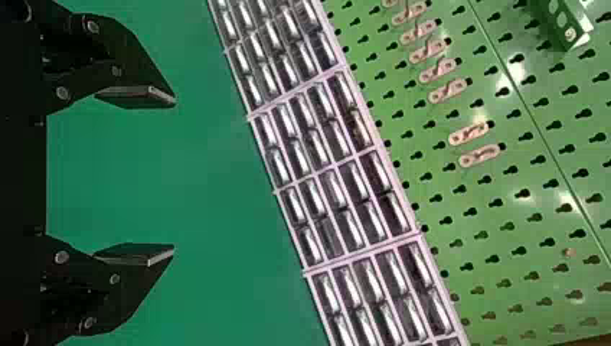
Question: What's the distance from my viewpoint to the point at (201, 332)? I need it in inches. Leave out the unit.
Answer: 14.2

Question: What's the distance from my viewpoint to the point at (294, 251)? I need it in inches. Leave out the unit.
Answer: 23.4

Question: What's the distance from my viewpoint to the point at (180, 82)? I need it in inches. Leave out the unit.
Answer: 19.2

Question: What's the distance from my viewpoint to the point at (510, 117)? I need it in inches. Leave out the unit.
Answer: 24.2

Question: What's the distance from my viewpoint to the point at (213, 54)? I need it in inches. Leave out the unit.
Answer: 24.8

Question: What's the distance from my viewpoint to the point at (270, 320)? I need it in inches. Leave out the unit.
Answer: 18.4

